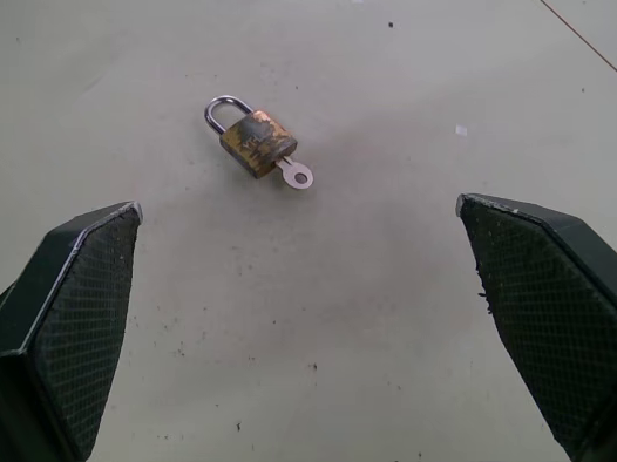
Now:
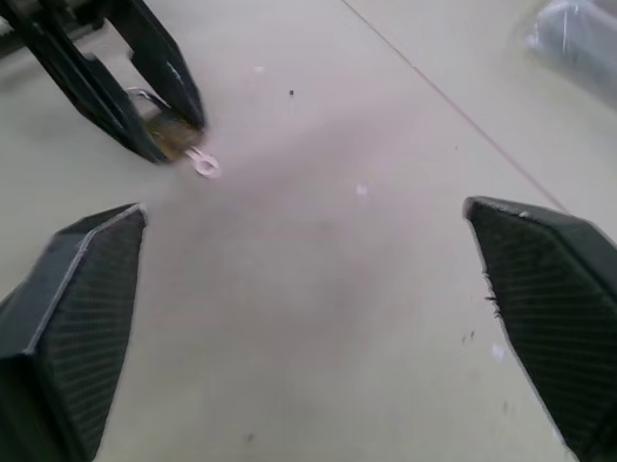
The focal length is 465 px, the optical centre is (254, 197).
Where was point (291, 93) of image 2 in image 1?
[391, 26]
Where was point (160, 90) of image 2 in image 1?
moved
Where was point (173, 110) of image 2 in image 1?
moved
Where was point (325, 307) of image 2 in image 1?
[408, 254]
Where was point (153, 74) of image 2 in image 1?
moved
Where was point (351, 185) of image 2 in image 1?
[453, 131]
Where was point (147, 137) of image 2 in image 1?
moved
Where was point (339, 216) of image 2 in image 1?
[436, 162]
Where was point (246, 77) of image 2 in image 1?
[346, 14]
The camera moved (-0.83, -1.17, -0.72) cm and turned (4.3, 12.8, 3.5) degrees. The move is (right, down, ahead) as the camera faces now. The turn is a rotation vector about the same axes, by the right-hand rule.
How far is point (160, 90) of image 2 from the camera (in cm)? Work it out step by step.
Match in image 1: it moved, so can't triangulate
Depth ~ 20.8 cm
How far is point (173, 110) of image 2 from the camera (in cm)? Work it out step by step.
Match in image 1: it moved, so can't triangulate
Depth ~ 21.3 cm
